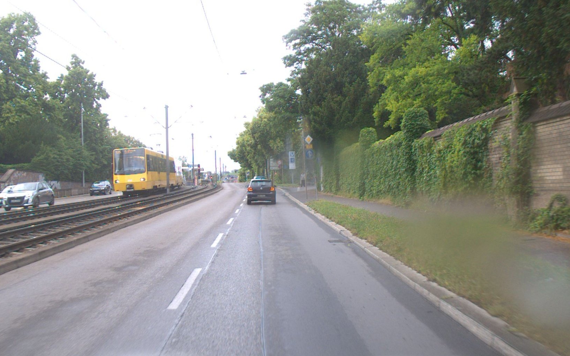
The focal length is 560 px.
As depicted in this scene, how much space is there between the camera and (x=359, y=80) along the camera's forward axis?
38824mm

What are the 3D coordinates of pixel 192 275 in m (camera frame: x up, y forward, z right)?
(-1.50, 9.05, -1.48)

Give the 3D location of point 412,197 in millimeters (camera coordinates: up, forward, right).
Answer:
(-726, 21376, 4844)

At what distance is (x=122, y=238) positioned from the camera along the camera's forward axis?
1474 cm

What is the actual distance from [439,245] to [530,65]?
3945 mm

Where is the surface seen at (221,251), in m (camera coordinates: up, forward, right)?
(-1.49, 11.87, -1.35)

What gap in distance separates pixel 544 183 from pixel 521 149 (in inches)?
35.3

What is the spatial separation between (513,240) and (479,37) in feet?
13.4

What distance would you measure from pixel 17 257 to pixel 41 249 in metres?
1.42

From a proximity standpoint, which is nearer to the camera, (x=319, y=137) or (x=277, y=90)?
(x=319, y=137)

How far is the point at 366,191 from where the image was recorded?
2954 centimetres

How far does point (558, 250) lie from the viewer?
9.58m

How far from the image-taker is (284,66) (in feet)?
180

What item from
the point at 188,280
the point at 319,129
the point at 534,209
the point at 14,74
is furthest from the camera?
the point at 14,74

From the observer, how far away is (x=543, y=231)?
470 inches

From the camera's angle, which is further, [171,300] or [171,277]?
[171,277]

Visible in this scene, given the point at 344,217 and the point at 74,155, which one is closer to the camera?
the point at 344,217

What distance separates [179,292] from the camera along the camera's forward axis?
7.71m

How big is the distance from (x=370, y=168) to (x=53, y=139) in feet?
142

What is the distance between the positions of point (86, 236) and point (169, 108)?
36007 millimetres

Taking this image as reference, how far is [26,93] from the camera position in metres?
67.6

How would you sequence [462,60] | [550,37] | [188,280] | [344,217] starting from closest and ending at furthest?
1. [188,280]
2. [550,37]
3. [344,217]
4. [462,60]

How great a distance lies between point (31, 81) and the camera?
208 feet
